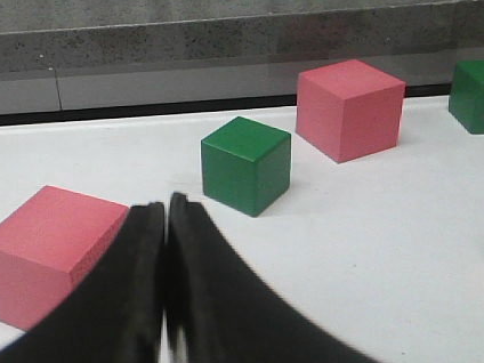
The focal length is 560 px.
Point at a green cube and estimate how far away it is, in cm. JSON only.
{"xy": [247, 153], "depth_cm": 38.4}
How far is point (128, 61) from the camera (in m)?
0.518
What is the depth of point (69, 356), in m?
0.064
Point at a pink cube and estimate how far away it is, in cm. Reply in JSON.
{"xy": [348, 101], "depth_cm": 42.9}
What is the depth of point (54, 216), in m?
0.319
